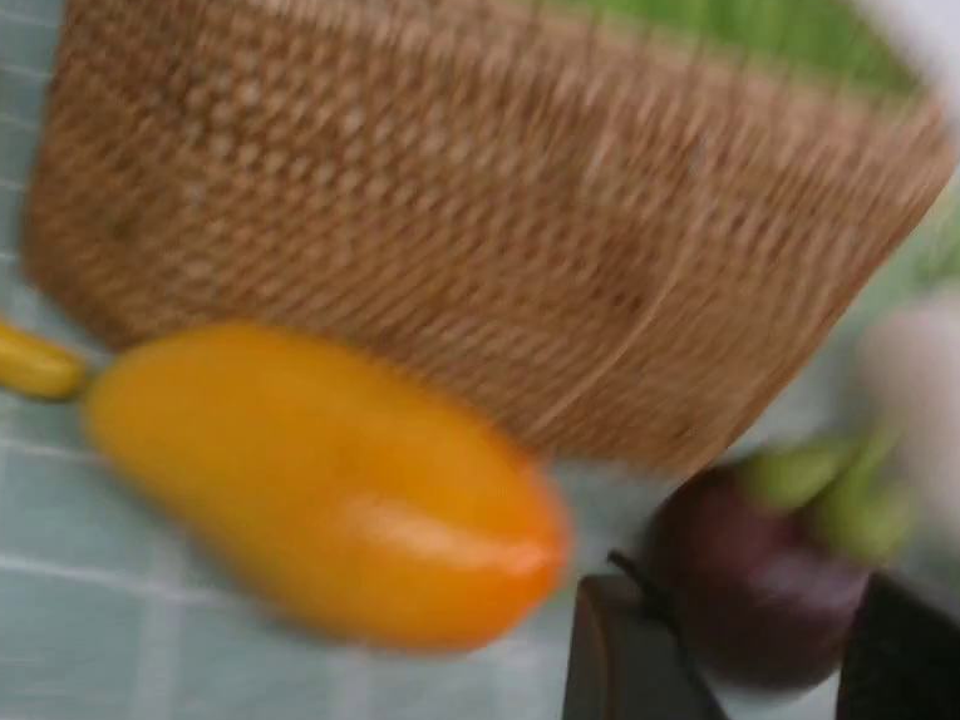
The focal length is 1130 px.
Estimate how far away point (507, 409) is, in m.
0.328
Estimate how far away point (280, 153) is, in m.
0.270
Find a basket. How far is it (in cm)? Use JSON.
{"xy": [387, 153], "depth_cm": 27.2}
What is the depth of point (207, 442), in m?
0.258
